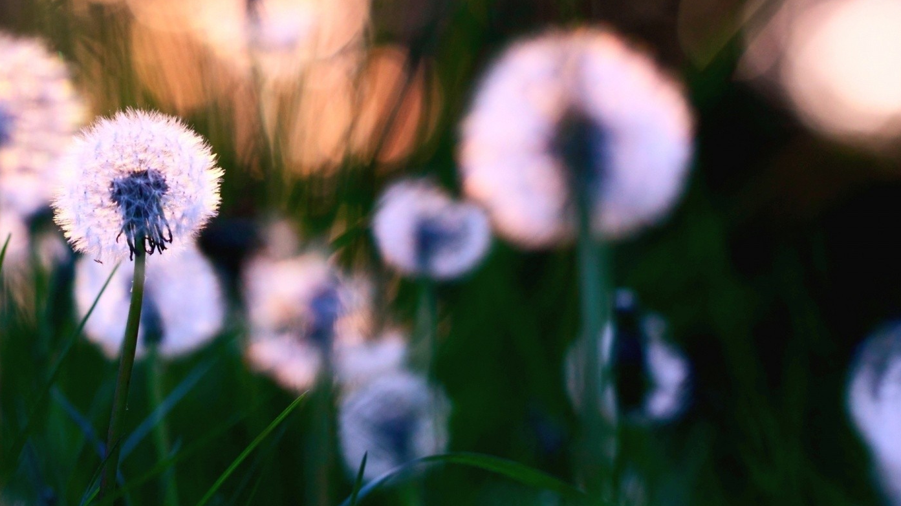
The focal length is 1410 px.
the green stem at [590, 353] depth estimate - 11 inches
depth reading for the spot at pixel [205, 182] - 10 inches
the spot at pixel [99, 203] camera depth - 10 inches
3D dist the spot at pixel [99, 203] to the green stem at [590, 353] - 4 inches
